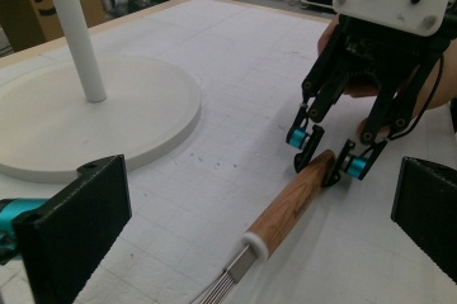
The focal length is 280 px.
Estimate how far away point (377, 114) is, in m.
0.193
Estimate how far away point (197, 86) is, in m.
0.310
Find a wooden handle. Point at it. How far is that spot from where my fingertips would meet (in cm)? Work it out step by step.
Where the fingertips would meet: at (257, 170), depth: about 11.4 cm
Wooden handle: at (277, 219), depth: about 16.8 cm
Forward = object depth - fingertip depth = 16.8 - 11.4 = 5.4 cm
Right of the fingertips: about 1.7 cm
Down from the fingertips: about 3.4 cm
Total distance = sqrt(forward^2 + right^2 + down^2) = sqrt(5.4^2 + 1.7^2 + 3.4^2) = 6.6 cm
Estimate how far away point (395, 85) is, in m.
0.191
